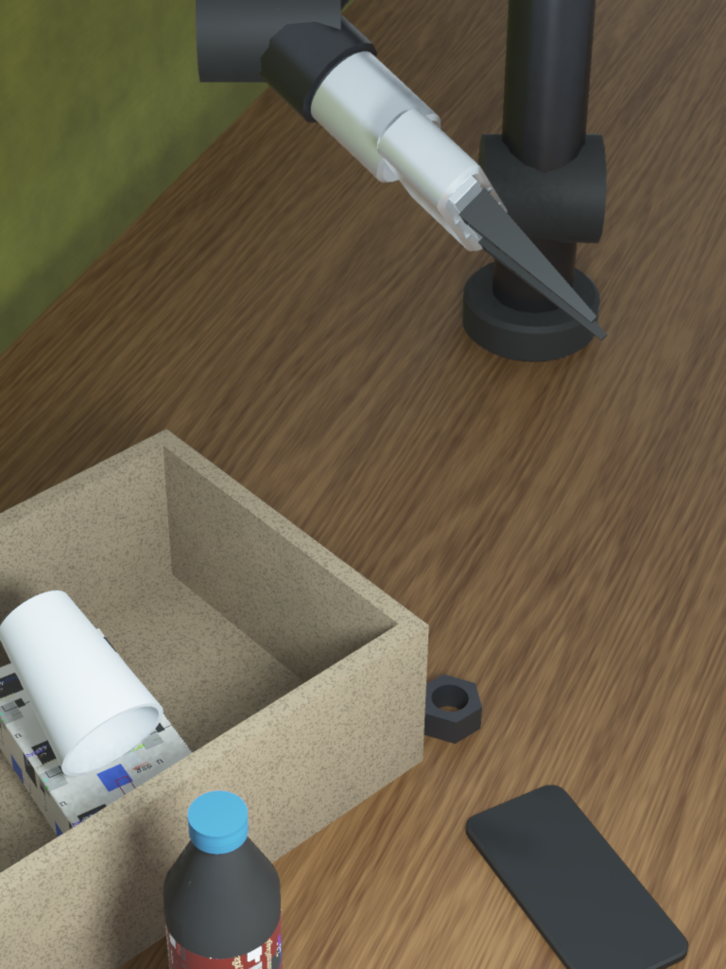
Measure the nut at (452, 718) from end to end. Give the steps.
Real size ≈ 4.4 cm
Endpoints: (451, 742), (454, 678)
Size in the image = √((454 - 451)² + (742 - 678)²) = 64 px
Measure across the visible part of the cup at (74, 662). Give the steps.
Real size ≈ 11.3 cm
Endpoints: (40, 594), (121, 757)
Size in the image = √((121 - 40)² + (757 - 594)²) = 182 px
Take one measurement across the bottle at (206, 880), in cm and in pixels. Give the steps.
Real size ≈ 5.9 cm
Endpoints: (164, 882), (279, 879)
Size in the image = √((279 - 164)² + (882 - 879)²) = 115 px
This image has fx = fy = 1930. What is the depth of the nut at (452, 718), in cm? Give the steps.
Depth = focal length × real size / size in the image = 1930 × 4.4 / 64 = 132.7 cm
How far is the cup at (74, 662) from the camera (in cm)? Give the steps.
Depth = focal length × real size / size in the image = 1930 × 11.3 / 182 = 119.8 cm
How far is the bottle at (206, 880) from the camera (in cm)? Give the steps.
Depth = focal length × real size / size in the image = 1930 × 5.9 / 115 = 99.0 cm
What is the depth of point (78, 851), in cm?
103.8
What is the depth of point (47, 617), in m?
1.166
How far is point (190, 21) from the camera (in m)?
1.971
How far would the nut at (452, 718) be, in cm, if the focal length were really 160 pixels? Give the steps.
Depth = focal length × real size / size in the image = 160 × 4.4 / 64 = 11.0 cm
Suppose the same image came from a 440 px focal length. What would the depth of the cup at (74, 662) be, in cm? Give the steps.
Depth = focal length × real size / size in the image = 440 × 11.3 / 182 = 27.3 cm
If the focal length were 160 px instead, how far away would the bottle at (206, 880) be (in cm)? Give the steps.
Depth = focal length × real size / size in the image = 160 × 5.9 / 115 = 8.2 cm
